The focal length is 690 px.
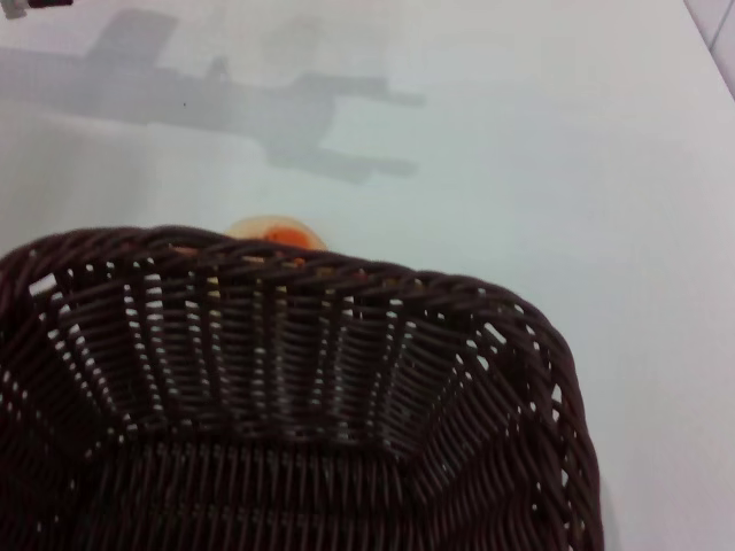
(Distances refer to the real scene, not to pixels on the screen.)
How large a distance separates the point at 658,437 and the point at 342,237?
0.194 meters

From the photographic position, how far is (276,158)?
43.3 cm

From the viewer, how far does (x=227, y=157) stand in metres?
0.430

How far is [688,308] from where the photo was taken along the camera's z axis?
373 millimetres

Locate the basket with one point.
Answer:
(288, 392)

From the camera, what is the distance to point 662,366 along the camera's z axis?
0.350m

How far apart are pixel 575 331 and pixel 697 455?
8.0 centimetres

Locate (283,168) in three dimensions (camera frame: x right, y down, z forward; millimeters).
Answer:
(-57, -67, 428)

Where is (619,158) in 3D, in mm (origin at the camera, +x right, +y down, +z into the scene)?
(157, -76, 449)

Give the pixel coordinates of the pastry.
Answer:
(281, 233)

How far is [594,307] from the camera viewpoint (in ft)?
1.219

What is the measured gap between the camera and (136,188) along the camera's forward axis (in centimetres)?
41.2

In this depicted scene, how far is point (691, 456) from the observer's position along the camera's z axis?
32.2cm

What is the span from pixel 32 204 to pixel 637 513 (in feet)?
1.158

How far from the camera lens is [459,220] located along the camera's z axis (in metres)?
0.410

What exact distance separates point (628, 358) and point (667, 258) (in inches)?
2.96
